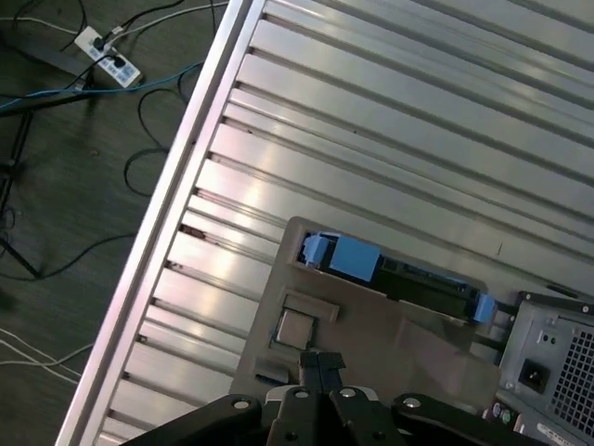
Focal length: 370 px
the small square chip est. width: 3.3 centimeters
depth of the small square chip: 35.9 centimeters
